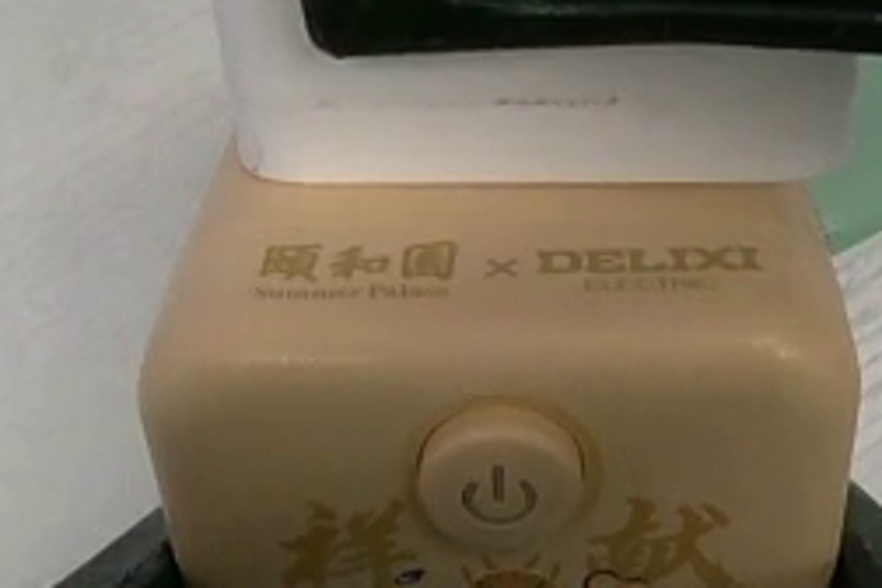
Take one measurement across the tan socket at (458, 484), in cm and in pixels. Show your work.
Actual size: about 5.4 cm
Edge pixels: (158, 471), (843, 501)
Apparent size = sqrt((843 - 158)^2 + (501 - 471)^2) = 686 px
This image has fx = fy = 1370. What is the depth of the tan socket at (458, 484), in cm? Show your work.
Depth = focal length * actual size / apparent size = 1370 * 5.4 / 686 = 10.8 cm
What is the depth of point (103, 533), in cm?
25.1
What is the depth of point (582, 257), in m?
0.11
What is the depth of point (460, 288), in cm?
10.5
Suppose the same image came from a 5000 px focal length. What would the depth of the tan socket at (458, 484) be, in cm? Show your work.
Depth = focal length * actual size / apparent size = 5000 * 5.4 / 686 = 39.4 cm
